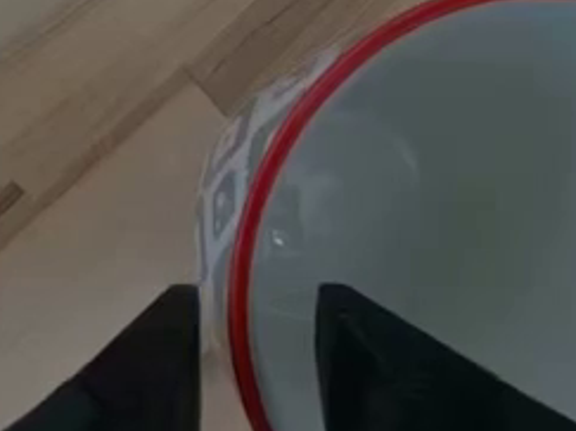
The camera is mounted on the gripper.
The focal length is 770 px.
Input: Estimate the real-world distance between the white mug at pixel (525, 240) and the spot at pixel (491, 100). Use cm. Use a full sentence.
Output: A straight line from the white mug at pixel (525, 240) to the spot at pixel (491, 100) would be 3.0 centimeters long.
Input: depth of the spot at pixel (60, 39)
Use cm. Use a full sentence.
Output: The range from the camera to the spot at pixel (60, 39) is 18.9 centimeters.
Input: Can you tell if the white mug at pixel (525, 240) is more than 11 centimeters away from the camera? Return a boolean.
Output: True
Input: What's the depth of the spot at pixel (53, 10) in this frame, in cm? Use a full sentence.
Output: The distance from the camera to the spot at pixel (53, 10) is 18.8 centimeters.
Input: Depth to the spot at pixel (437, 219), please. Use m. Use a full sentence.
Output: The distance between the lens and the spot at pixel (437, 219) is 0.160 meters.
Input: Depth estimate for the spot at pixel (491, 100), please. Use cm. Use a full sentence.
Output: From the viewpoint of this photo, the spot at pixel (491, 100) is 13.9 centimeters away.
